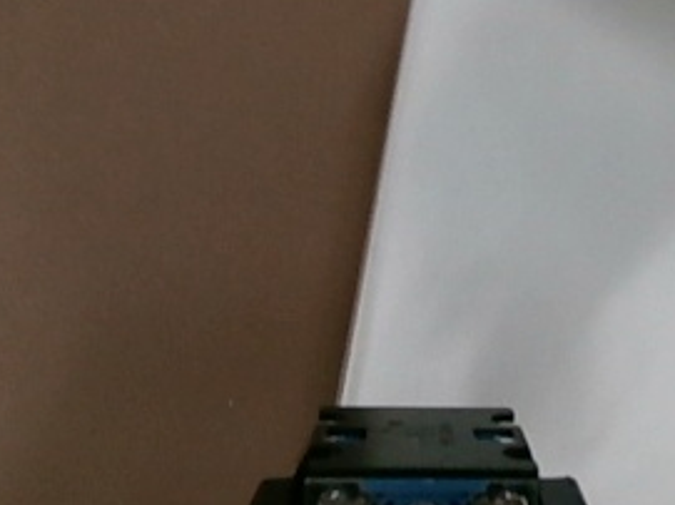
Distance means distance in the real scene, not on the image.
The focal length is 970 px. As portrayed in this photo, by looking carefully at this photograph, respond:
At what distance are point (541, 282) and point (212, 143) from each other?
11.8 centimetres

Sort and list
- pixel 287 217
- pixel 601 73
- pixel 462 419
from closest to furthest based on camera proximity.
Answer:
1. pixel 462 419
2. pixel 601 73
3. pixel 287 217

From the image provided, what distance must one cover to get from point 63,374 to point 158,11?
4.64 inches

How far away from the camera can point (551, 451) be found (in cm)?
25.1

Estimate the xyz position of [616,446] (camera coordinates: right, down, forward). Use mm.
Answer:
(74, 51, 251)

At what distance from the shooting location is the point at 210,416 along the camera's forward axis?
12.84 inches

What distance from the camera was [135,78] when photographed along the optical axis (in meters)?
0.300

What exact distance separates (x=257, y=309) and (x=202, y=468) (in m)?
0.056

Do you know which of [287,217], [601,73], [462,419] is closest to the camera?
[462,419]

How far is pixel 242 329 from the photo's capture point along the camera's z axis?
320 mm

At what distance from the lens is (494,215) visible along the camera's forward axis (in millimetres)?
235

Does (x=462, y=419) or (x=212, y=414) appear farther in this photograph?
(x=212, y=414)

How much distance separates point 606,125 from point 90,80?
0.157m

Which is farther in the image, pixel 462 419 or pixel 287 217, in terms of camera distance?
pixel 287 217

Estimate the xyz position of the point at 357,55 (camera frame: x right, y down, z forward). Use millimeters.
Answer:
(7, -61, 300)

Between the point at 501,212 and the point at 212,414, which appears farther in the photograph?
the point at 212,414

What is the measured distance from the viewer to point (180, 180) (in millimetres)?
308

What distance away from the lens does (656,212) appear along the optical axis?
236 mm

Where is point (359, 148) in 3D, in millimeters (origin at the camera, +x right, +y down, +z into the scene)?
(8, -33, 306)

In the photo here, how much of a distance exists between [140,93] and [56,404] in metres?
0.103

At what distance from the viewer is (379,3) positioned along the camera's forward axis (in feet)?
0.972

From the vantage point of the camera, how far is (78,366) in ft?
1.055

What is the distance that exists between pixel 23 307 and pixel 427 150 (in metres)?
0.151
